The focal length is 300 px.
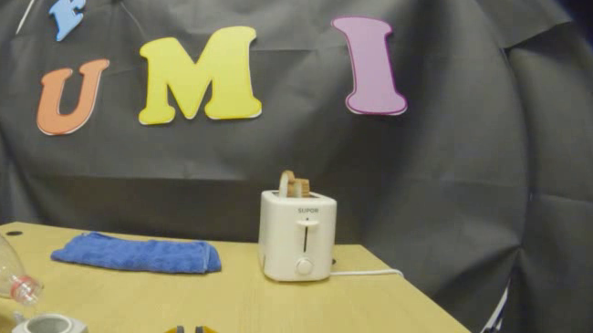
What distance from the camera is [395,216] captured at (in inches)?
27.08

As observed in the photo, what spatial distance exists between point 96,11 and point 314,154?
3.219 feet

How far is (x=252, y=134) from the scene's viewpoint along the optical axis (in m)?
0.70

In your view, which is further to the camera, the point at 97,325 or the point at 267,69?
the point at 267,69

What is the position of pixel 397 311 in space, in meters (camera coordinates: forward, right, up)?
(0.376, 0.174, -0.232)

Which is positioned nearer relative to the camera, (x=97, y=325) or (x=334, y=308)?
(x=97, y=325)

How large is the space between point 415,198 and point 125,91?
85.5cm

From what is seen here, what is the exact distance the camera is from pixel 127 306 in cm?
30.8

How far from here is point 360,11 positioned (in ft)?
2.23

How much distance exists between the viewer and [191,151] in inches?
27.70

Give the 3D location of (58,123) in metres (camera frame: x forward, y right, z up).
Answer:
(0.702, -0.745, 0.192)

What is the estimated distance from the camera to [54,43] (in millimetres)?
750

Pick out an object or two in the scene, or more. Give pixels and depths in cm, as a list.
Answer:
- white toaster [297,231]: 47.6 cm
- folded blue cloth [135,254]: 49.1 cm

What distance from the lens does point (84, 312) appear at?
0.858 ft

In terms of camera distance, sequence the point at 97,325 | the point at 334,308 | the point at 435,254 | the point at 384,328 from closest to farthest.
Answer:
the point at 97,325
the point at 384,328
the point at 334,308
the point at 435,254

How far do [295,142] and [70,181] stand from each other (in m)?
0.67

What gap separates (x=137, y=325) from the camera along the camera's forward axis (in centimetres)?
26.8

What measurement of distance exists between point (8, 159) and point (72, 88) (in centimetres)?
40.9
